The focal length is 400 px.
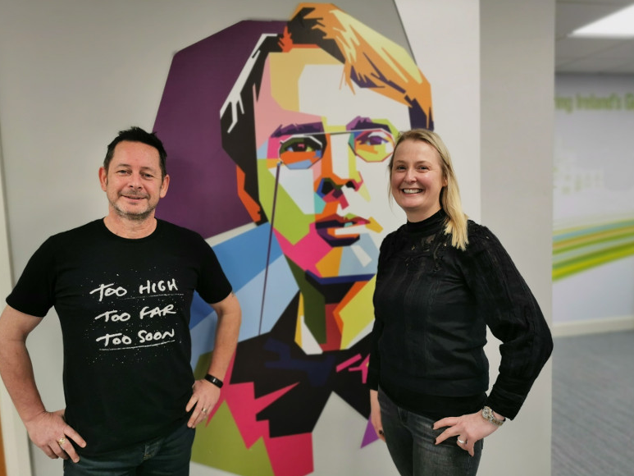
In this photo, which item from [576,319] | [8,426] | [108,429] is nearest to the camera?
[108,429]

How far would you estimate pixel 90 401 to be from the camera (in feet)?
3.76

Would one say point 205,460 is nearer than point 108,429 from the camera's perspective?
No

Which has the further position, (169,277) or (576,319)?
(576,319)

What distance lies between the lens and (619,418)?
273 cm

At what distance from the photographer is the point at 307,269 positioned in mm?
1663

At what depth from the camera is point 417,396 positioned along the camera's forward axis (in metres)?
1.15

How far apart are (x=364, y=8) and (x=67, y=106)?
1222 mm

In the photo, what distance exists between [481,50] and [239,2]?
1.05m

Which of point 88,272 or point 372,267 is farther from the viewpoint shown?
point 372,267

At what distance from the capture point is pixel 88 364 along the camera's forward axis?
1.15m

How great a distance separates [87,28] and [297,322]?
1381 mm

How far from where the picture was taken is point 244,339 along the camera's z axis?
1.63 meters

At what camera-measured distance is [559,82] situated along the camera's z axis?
4244mm

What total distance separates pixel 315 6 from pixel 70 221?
127cm

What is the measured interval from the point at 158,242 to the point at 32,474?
110cm

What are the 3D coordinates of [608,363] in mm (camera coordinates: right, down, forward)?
(2691, 1161, 3650)

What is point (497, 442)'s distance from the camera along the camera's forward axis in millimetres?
1816

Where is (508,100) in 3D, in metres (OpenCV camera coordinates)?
(0.86, -0.62, 1.79)

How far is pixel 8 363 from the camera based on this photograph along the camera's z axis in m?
1.16

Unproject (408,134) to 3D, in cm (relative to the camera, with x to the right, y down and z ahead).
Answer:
(28, -32, 122)

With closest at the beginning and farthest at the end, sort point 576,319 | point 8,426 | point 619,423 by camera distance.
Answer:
point 8,426, point 619,423, point 576,319

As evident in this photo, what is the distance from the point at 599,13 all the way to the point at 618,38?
71cm
